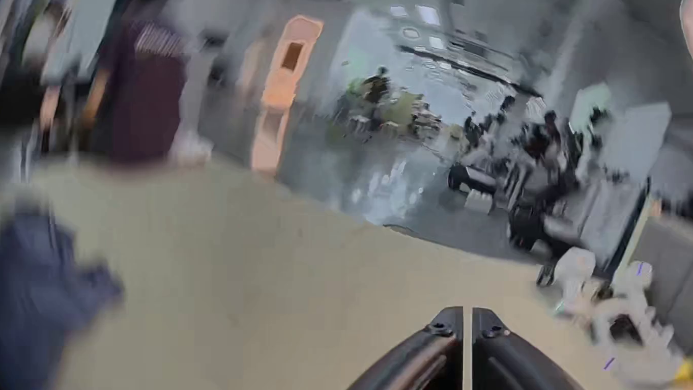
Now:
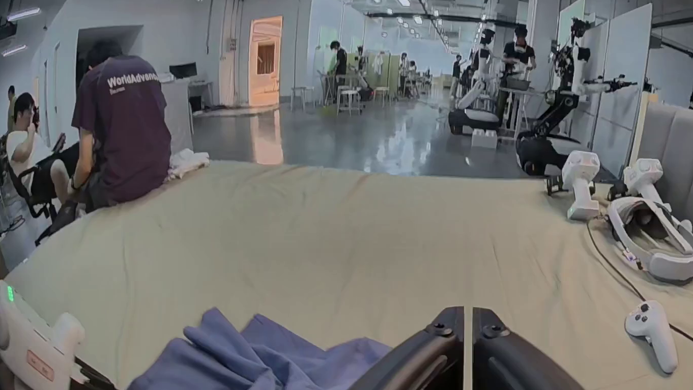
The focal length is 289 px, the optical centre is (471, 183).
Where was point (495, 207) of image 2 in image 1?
[486, 289]
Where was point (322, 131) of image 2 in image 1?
[323, 149]
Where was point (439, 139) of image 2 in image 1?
[433, 188]
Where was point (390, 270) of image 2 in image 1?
[378, 338]
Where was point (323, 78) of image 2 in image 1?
[340, 96]
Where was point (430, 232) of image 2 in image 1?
[421, 304]
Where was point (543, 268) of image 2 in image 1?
hidden
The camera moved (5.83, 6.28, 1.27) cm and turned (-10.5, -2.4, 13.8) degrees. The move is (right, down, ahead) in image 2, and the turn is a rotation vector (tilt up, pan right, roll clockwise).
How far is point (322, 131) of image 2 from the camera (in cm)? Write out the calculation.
Same point in image 1: (323, 149)
Lens distortion: too large to triangulate
Depth by eye ≈ 376.1 cm
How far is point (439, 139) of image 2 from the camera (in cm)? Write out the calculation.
Same point in image 1: (433, 188)
Lens distortion: small
With the camera's turn undone = (433, 188) rotated by (10.5, 2.4, -13.8) degrees = (441, 143)
Shift in y = 143 − 139 = 4 px, too small to triangulate
Depth by eye ≈ 376.0 cm
